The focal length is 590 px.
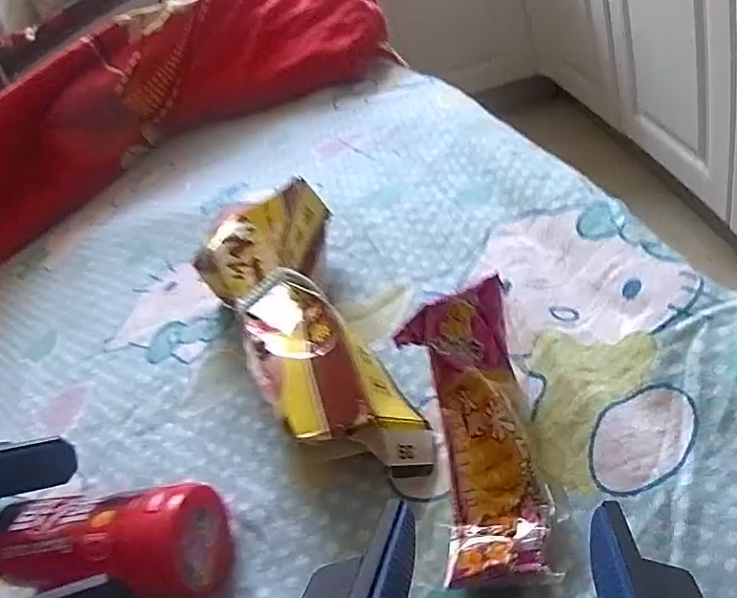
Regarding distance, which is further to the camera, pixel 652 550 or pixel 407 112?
pixel 407 112

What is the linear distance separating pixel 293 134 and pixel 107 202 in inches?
6.40

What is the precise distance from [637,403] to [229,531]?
0.393ft

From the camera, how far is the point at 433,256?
22.0 cm

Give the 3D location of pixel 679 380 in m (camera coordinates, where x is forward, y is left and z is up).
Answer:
(0.140, -0.083, -0.021)

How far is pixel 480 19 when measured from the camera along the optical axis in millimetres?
1361

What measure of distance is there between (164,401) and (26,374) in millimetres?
125

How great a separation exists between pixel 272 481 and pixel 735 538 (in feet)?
0.422

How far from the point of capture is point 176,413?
0.681 feet

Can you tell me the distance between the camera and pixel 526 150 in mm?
250

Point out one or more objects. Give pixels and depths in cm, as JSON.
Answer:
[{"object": "pink snack wrapper", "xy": [489, 443], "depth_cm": 13.9}]

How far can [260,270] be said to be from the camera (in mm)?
215

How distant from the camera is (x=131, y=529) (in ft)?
0.453

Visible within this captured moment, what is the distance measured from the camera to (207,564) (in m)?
0.143

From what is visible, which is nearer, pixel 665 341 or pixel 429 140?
pixel 665 341

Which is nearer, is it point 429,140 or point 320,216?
point 320,216

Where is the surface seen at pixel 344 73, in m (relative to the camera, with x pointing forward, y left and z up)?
(0.386, 0.022, 0.155)

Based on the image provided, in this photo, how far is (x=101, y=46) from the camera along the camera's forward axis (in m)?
0.435
